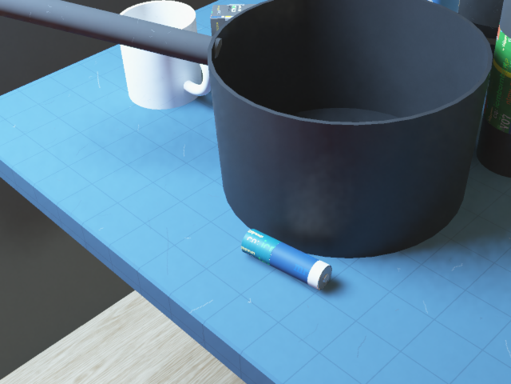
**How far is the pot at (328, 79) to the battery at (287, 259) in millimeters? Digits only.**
212

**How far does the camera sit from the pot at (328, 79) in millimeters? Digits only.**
645

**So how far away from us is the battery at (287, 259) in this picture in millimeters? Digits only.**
496

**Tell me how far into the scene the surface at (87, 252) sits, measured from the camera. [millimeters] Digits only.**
1245

